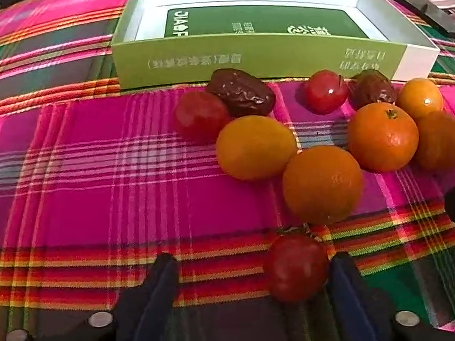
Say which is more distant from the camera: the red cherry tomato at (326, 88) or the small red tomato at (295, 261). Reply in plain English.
Of the red cherry tomato at (326, 88) and the small red tomato at (295, 261), the one sitting further away is the red cherry tomato.

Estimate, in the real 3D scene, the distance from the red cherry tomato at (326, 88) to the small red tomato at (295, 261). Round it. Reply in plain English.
The actual distance between the red cherry tomato at (326, 88) and the small red tomato at (295, 261) is close to 11 centimeters.

